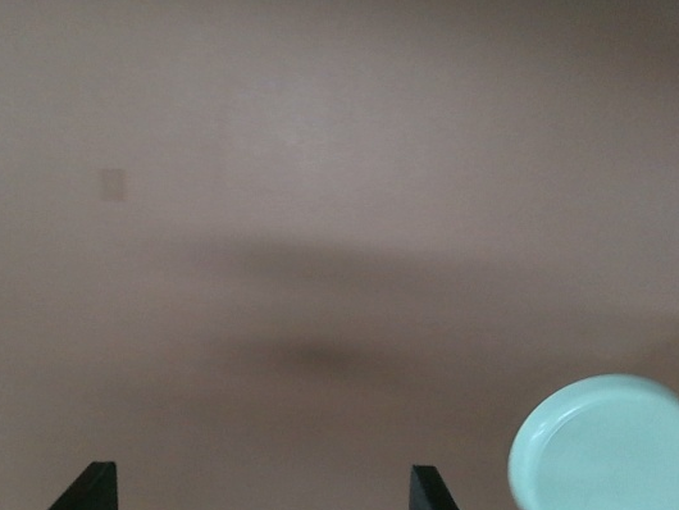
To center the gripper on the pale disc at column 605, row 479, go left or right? Right
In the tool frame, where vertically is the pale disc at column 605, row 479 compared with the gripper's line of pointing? 6 inches down
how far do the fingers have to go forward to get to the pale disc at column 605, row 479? 11 inches
